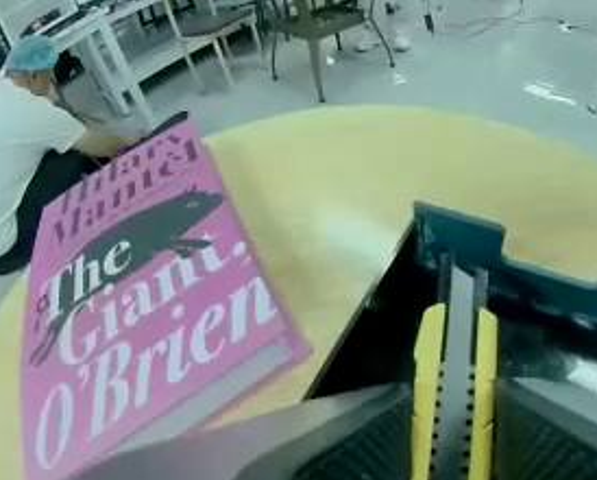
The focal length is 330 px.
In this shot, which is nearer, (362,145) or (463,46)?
(362,145)

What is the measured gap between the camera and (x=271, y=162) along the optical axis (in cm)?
27.8

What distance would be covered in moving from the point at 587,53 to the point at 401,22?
1.28 m

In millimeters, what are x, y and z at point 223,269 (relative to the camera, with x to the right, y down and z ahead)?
(-39, 15, 182)

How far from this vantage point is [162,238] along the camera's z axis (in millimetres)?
214

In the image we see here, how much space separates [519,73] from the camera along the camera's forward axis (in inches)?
54.37

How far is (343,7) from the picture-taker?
169.4cm

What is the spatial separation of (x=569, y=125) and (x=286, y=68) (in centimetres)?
183.0

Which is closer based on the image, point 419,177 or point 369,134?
point 419,177

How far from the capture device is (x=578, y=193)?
6.33 inches

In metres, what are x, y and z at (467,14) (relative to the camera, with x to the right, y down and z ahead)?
(1.202, -1.851, 2.045)

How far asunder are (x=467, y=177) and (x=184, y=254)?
18.7 centimetres

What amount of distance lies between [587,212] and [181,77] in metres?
3.08

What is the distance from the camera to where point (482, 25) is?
1858 mm

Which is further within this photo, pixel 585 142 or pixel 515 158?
pixel 585 142

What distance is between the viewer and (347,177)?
24.0 cm

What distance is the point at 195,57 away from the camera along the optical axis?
9.477 feet

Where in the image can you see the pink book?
[138,293]
